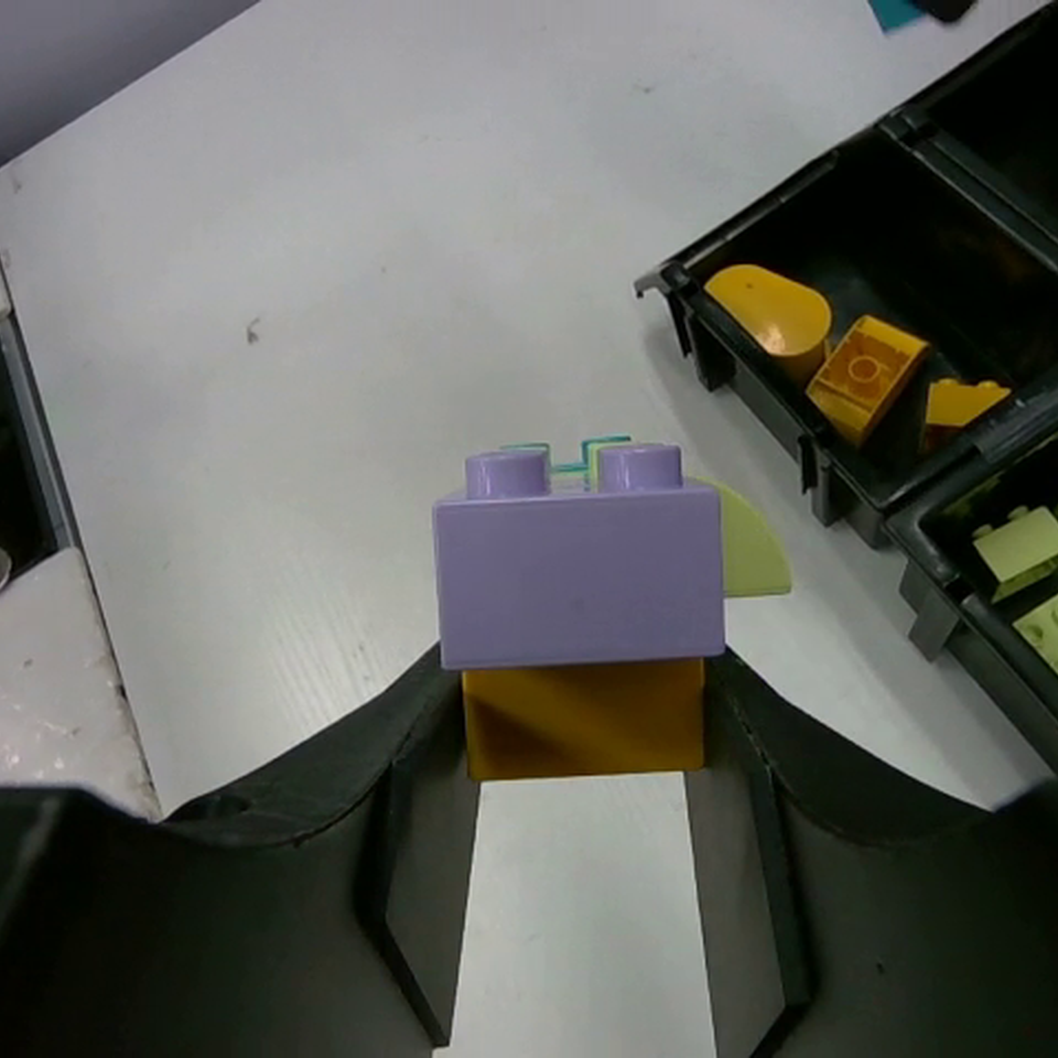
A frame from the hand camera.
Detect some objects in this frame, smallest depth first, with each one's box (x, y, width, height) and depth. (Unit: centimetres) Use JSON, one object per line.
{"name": "yellow rounded toy block", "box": [692, 478, 99, 119], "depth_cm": 12.8}
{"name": "light green rounded piece", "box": [503, 434, 288, 163], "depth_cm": 12.8}
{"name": "yellow rounded toy block", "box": [705, 264, 126, 122], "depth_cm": 39.0}

